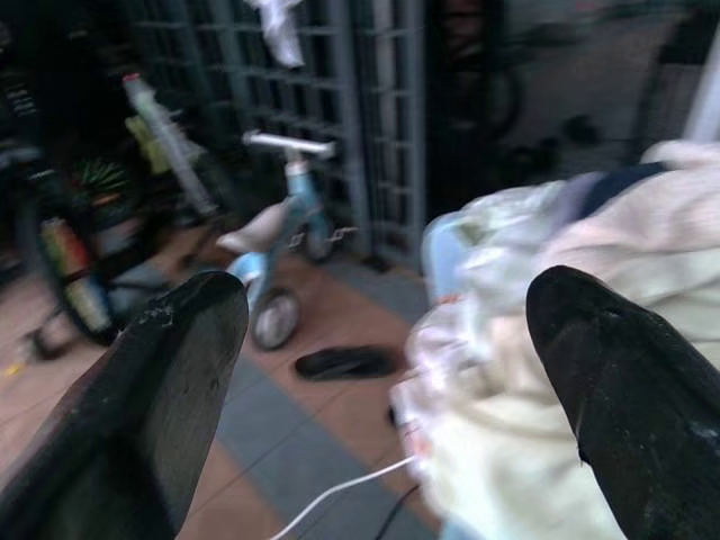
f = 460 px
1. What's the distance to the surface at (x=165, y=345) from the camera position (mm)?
66 mm
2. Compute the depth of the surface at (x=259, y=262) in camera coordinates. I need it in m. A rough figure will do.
1.22 m
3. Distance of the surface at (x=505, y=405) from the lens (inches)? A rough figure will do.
10 in
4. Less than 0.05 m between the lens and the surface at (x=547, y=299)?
No
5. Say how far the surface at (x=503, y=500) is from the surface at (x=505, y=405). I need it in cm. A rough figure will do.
5 cm
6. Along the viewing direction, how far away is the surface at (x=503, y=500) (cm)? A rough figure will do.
23 cm
